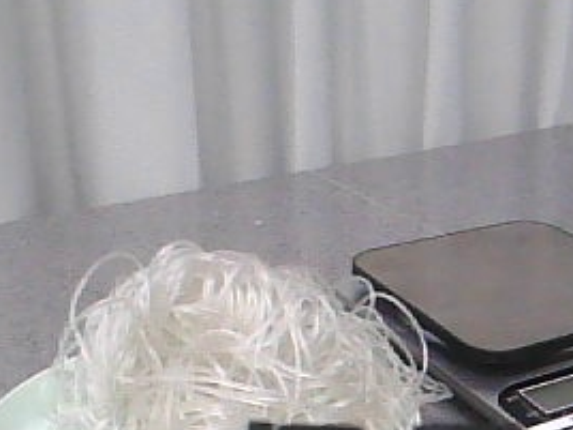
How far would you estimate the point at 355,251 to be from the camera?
69.0cm

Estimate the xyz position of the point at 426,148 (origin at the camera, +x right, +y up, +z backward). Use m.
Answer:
(0.126, 0.060, -0.939)

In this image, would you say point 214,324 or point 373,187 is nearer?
point 214,324

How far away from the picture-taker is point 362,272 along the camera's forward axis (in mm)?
563

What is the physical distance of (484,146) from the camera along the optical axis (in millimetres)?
931

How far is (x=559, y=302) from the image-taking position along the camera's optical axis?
0.513 meters

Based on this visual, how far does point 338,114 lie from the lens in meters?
0.899

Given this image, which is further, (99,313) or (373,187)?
(373,187)

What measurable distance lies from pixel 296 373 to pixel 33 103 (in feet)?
1.494

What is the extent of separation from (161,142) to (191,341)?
16.68 inches

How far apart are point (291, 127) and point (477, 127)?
0.616ft

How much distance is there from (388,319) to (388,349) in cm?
8.0

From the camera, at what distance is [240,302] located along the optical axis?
16.67 inches

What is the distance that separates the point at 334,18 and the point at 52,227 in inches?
11.37

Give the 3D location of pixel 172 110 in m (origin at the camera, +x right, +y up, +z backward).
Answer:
(-0.087, 0.080, -0.819)

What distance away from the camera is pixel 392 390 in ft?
1.426

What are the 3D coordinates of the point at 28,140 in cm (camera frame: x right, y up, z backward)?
(-18.6, 5.4, -78.9)

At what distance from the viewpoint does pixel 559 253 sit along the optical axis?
57.5cm

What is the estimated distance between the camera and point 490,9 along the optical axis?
93.2cm

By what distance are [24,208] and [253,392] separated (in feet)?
1.438
